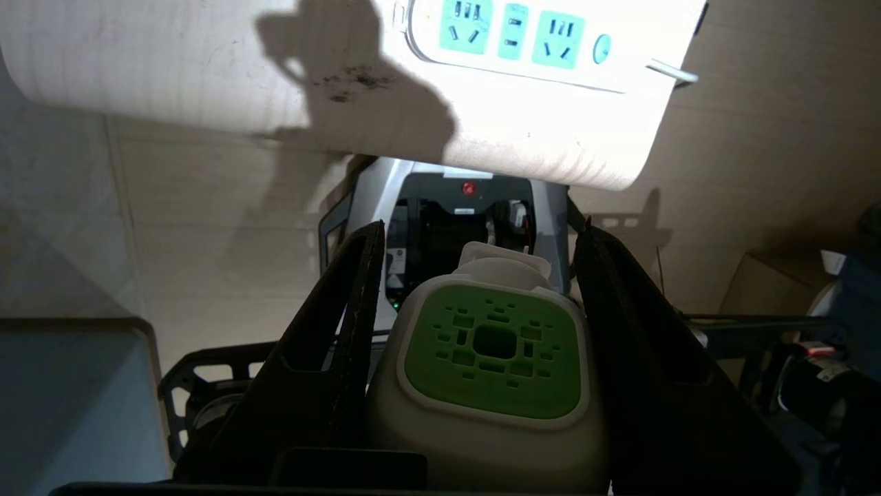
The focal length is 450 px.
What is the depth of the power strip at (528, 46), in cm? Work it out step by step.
Physical size ≈ 16.4 cm
Endpoints: (410, 46), (638, 46)
Size in pixels = 638 - 410 = 228 px
Depth = focal length · physical size / size in pixels = 450 · 16.4 / 228 = 32.4 cm
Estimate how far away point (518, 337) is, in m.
0.09
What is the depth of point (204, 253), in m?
1.11
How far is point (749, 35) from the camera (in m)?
1.19
